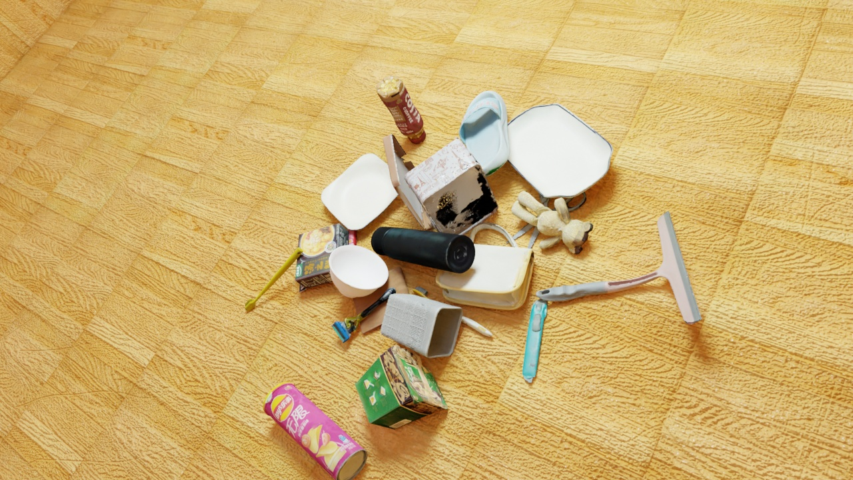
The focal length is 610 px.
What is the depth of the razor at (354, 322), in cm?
117.7
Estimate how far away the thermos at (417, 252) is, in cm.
115.7
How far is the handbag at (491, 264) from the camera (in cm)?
113.7
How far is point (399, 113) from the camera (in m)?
1.290
